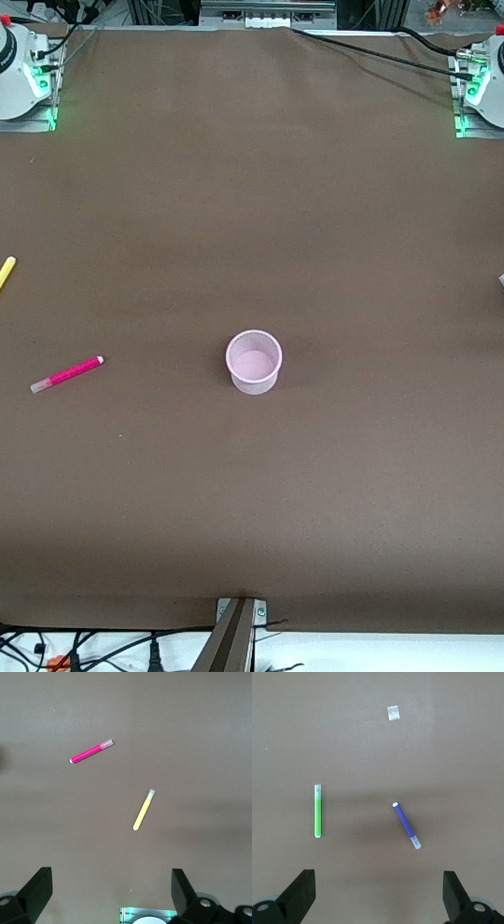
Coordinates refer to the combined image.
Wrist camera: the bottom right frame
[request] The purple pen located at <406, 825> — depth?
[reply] 0.533 m
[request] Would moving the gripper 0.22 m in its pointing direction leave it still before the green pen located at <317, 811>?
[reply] Yes
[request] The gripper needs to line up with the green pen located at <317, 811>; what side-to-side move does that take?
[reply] 0.173 m left
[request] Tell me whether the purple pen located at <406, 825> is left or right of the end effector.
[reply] Right
